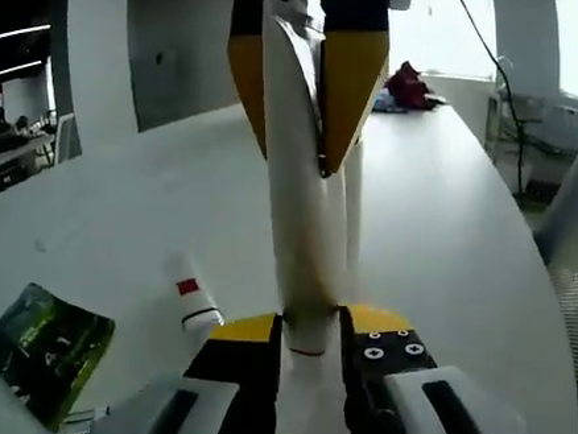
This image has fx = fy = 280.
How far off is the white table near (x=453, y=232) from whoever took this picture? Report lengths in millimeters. approximately 267 millimeters
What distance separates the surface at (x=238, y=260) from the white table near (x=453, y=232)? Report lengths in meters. approximately 0.227 meters
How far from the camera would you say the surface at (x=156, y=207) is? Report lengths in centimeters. approximately 37.9 centimeters
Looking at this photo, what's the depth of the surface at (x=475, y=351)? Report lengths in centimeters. approximately 14.4 centimeters
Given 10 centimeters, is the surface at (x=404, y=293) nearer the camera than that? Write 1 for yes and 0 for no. 0
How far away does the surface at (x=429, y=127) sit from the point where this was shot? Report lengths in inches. approximately 27.9 inches
